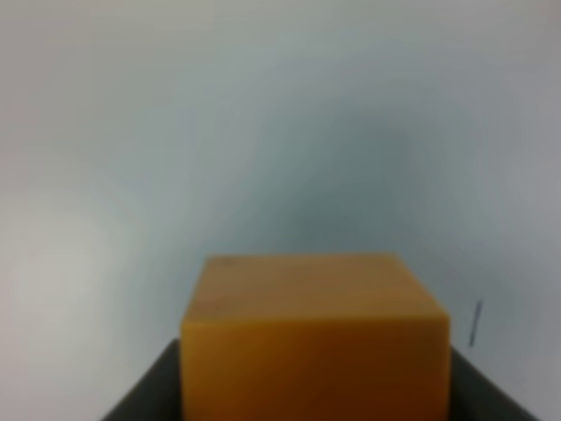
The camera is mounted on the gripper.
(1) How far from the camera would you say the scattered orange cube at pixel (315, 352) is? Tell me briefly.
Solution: Somewhere near 93 millimetres.
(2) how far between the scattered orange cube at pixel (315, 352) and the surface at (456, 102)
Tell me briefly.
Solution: About 200 millimetres apart.
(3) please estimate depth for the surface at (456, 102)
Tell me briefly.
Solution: Estimated at 265 millimetres.
